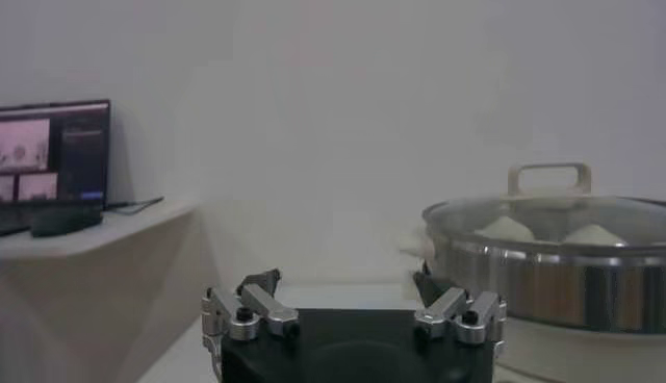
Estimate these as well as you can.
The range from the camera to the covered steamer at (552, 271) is 28.8 centimetres.
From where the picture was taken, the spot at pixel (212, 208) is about 81.7 centimetres away.
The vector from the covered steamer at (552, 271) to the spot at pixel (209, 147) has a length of 72.5 centimetres.
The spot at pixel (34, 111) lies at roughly 79.9 centimetres from the camera.
